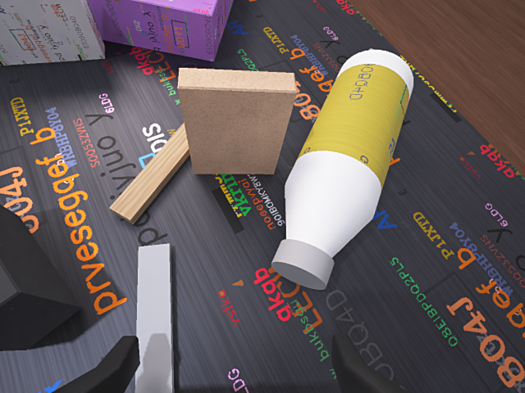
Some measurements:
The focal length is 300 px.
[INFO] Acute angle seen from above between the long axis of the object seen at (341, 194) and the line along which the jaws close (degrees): 65°
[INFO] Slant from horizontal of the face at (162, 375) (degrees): 0°
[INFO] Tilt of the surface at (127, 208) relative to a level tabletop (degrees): 0°
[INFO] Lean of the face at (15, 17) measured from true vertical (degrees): 0°
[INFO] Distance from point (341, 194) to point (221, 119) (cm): 7.2 centimeters
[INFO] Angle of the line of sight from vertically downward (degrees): 26°
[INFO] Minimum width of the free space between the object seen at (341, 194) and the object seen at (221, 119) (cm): 1.1 centimeters
